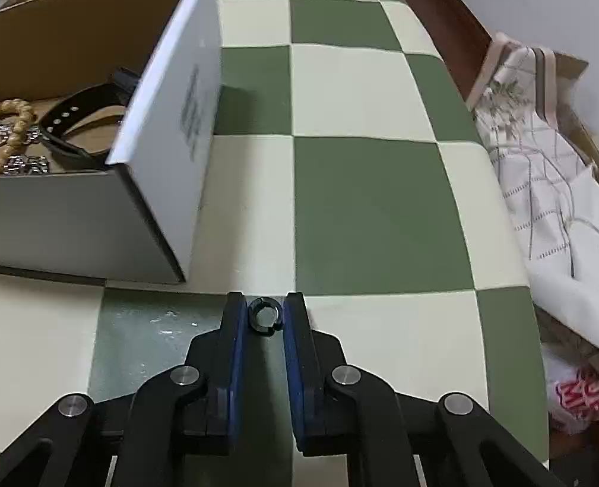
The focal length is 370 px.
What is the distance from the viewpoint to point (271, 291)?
0.138m

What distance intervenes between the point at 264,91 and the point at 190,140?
80 mm

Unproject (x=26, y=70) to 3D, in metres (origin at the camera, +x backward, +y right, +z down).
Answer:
(-0.157, -0.165, -0.102)

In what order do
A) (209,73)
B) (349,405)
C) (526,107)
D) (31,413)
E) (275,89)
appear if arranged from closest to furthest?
(349,405), (31,413), (209,73), (275,89), (526,107)

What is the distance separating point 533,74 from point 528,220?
27.1 centimetres

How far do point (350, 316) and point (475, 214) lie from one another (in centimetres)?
8.0

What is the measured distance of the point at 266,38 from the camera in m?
0.213

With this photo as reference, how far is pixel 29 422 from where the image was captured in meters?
0.103

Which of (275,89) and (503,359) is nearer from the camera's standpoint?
(503,359)

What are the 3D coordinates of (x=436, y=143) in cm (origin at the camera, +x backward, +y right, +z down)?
(-17.8, 7.3, -5.1)

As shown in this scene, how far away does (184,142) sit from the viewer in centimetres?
11.8

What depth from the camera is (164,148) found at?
0.318ft

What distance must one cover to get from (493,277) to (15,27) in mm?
277

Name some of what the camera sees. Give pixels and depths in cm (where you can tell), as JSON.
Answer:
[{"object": "patterned white bag", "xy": [563, 223], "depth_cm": 45.7}, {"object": "small dark ring", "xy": [265, 317]}]

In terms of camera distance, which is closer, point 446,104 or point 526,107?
point 446,104

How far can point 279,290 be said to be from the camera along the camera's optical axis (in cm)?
13.8

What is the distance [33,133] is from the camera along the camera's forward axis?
6.40 inches

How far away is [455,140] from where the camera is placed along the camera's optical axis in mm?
180
